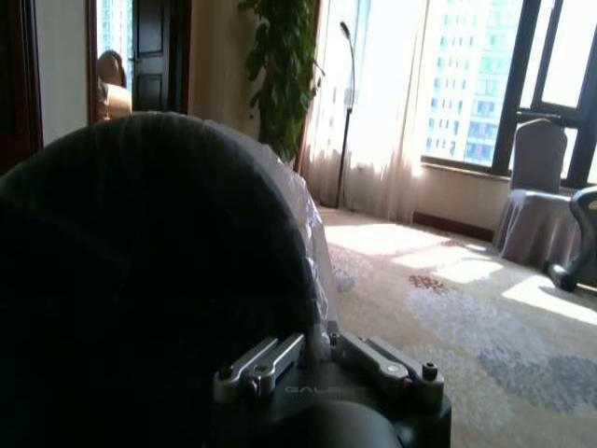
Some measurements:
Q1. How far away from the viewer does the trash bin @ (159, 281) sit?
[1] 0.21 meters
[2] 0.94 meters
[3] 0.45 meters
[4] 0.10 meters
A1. 1

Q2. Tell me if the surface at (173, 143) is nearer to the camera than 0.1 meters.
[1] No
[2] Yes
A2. 1

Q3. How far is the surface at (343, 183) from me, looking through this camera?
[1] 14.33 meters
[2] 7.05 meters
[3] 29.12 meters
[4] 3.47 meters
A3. 4

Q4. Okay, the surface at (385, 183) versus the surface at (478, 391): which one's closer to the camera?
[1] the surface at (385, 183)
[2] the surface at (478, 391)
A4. 2

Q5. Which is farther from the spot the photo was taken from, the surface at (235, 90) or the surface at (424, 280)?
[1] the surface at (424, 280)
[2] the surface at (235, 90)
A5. 2

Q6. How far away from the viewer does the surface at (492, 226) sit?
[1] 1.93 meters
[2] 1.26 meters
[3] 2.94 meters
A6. 3

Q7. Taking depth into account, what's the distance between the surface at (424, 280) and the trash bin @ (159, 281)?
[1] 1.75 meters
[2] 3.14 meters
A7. 1

